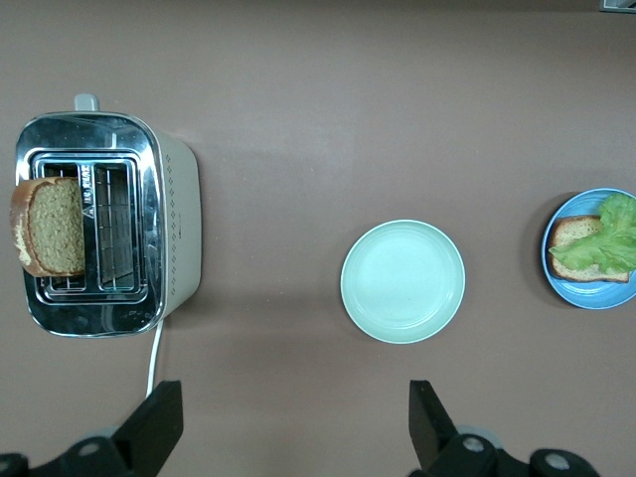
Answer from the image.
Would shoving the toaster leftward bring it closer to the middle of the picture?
no

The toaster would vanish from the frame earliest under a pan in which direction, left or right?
right

